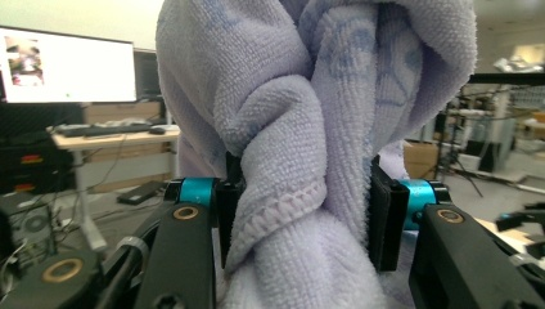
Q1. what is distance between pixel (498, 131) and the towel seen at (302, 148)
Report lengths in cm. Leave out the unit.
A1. 399

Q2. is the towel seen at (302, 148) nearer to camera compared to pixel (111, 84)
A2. Yep

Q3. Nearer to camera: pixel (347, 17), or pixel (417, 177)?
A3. pixel (347, 17)

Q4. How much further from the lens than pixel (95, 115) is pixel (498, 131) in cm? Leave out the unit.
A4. 123

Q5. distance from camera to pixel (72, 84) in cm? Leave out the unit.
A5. 151

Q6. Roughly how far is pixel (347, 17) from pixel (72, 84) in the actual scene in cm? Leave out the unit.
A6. 186

